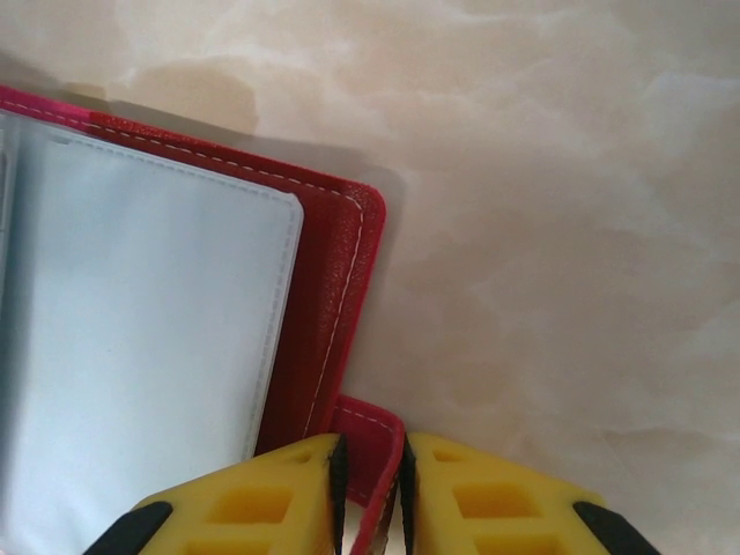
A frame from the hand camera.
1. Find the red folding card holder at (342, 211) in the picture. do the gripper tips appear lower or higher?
Lower.
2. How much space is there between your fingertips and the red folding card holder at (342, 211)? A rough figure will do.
5 cm.
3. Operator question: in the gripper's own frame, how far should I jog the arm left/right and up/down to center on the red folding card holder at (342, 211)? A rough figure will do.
1 cm to the left and 5 cm up.
